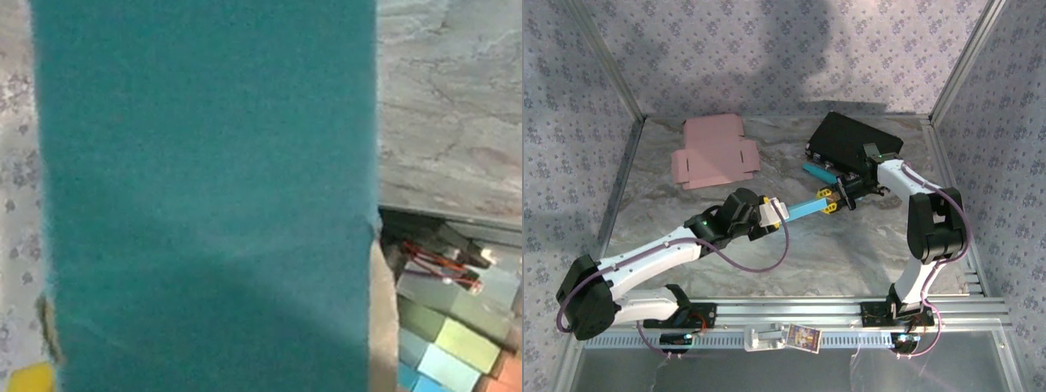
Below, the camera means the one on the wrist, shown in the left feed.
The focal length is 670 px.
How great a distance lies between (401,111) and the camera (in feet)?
1.041

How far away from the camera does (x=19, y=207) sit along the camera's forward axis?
0.749 metres

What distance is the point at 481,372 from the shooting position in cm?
89.3

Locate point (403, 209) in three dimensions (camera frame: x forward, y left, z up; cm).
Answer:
(50.2, -10.4, -1.0)

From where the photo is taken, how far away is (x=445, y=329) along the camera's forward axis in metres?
0.872

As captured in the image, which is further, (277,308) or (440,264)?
(440,264)

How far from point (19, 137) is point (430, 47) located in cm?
60.3

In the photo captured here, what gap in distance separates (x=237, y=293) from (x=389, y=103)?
27.0 centimetres

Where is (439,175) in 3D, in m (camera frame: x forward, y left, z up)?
(0.382, -0.099, 0.012)

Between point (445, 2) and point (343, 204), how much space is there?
6.79 inches

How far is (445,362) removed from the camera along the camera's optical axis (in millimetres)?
874

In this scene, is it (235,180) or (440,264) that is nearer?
(235,180)

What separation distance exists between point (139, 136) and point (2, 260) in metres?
0.751

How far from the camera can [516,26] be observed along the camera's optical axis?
20.5 cm

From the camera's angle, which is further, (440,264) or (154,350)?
(440,264)

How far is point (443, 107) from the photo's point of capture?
28.7 centimetres

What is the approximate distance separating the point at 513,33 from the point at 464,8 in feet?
0.057

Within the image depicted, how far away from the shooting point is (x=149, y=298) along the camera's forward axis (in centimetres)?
5.7

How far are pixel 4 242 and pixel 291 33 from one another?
0.753 metres

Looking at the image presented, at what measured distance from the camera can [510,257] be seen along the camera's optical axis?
1.564ft

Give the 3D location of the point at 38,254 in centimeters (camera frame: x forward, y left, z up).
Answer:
(76.2, 25.8, -6.8)
